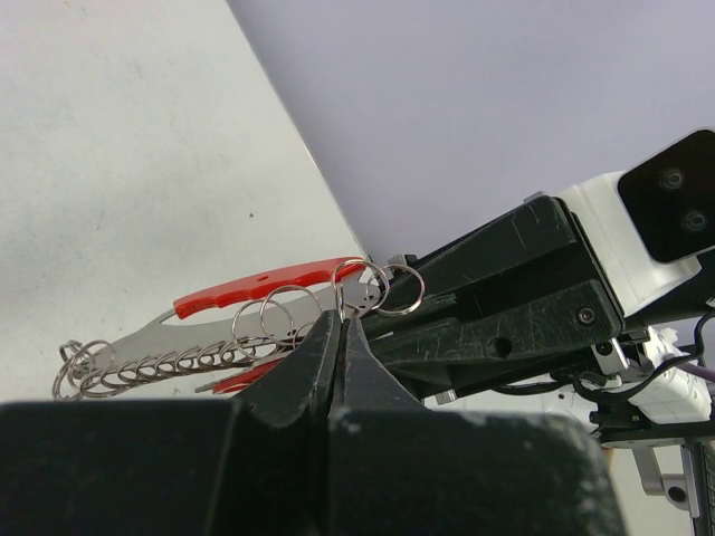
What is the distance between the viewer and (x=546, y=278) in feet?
0.579

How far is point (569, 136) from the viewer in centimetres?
63.0

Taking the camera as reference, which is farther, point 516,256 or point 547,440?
point 516,256

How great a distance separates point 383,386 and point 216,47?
704 millimetres

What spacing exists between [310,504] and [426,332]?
122mm

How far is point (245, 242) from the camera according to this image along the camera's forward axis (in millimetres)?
584

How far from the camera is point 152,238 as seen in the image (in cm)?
48.3

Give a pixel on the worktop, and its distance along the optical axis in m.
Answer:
(112,135), 0.482 m

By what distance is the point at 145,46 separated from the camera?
0.551 meters

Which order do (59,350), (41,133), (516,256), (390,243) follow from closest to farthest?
(516,256) → (59,350) → (41,133) → (390,243)

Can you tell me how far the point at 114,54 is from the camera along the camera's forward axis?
51.3 centimetres

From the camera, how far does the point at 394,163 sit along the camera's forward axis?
30.22 inches

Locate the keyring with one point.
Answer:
(234, 333)

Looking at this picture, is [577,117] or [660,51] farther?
[577,117]

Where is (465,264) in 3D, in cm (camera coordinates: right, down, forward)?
(4.6, -0.4, 18.3)

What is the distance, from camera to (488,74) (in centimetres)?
64.1

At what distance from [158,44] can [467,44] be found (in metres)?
0.429

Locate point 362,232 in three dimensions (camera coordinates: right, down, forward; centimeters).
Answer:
(1.4, -7.8, 86.0)

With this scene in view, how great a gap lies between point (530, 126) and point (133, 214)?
0.551 meters
